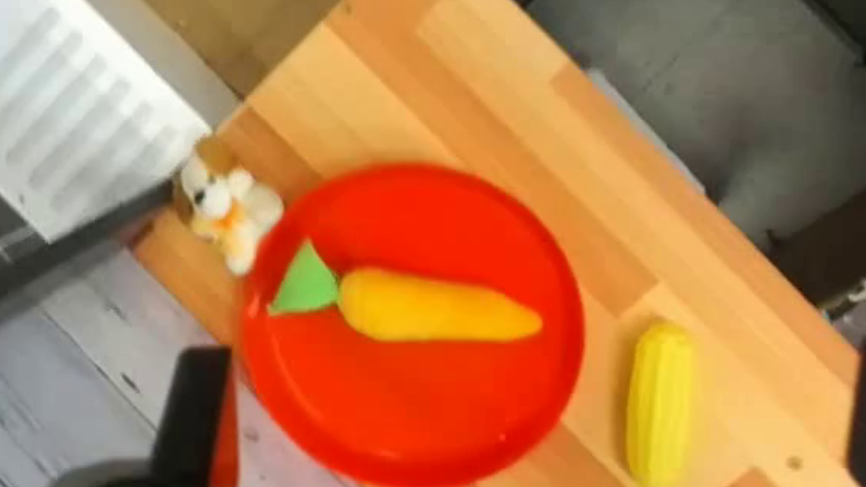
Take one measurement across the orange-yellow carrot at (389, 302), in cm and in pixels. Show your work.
Physical size ≈ 13.3 cm
Edge pixels: (285, 277), (528, 337)
Apparent size = √((528 - 285)² + (337 - 277)²) = 250 px
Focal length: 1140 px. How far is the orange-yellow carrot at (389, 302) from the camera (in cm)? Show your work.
Depth = focal length · physical size / apparent size = 1140 · 13.3 / 250 = 60.6 cm
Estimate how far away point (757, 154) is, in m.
1.252
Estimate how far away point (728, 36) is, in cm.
123.3
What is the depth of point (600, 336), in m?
0.611
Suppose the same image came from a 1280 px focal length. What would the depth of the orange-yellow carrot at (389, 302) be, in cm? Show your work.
Depth = focal length · physical size / apparent size = 1280 · 13.3 / 250 = 68.1 cm
